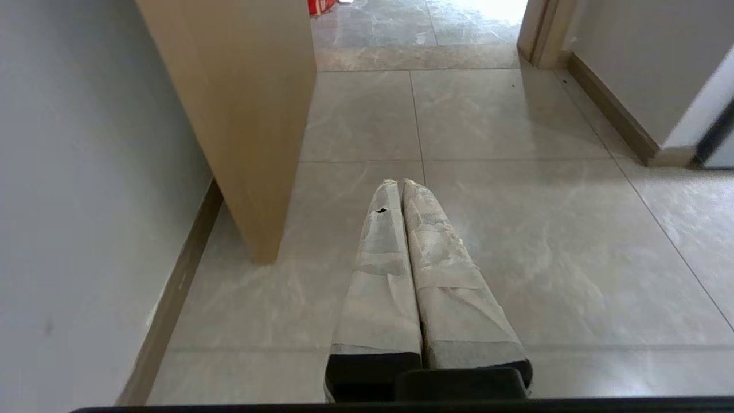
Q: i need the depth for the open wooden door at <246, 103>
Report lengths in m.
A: I'd estimate 0.718 m.
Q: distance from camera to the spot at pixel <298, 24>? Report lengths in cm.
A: Roughly 125.1 cm.
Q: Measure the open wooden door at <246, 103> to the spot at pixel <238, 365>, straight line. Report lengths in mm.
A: I get 523 mm.
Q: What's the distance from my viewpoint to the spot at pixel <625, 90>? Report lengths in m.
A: Roughly 1.229 m.
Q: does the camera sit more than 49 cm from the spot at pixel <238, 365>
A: yes
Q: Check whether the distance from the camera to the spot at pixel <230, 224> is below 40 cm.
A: no
